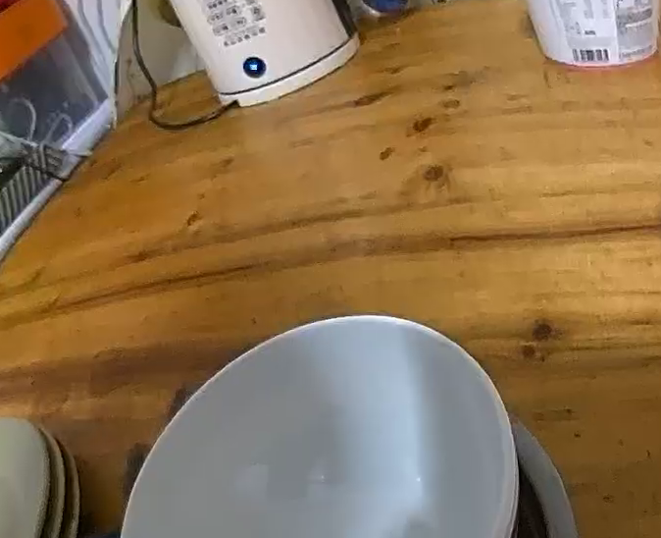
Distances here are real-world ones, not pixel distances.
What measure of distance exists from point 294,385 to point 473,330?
0.310 feet

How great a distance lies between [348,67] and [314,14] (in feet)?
0.196

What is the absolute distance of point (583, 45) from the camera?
37.0cm

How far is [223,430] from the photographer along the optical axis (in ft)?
0.591

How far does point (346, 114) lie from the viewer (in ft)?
1.475

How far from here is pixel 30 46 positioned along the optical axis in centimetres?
71.2

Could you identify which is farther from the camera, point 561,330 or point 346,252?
point 346,252

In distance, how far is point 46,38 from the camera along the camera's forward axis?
738 mm

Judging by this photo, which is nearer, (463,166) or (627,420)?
(627,420)

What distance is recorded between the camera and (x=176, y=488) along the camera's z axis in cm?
16.8

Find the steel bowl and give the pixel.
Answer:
[547, 536]

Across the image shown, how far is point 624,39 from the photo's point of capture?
0.356m

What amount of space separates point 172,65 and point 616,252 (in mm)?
682

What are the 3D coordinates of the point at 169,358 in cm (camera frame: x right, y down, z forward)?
(-8.7, 4.5, 31.5)

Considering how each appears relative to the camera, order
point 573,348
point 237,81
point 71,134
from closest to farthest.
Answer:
1. point 573,348
2. point 237,81
3. point 71,134

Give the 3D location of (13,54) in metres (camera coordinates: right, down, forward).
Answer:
(-0.417, -0.305, 0.685)

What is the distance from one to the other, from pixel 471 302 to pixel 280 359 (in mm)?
107

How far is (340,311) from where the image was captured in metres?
0.285
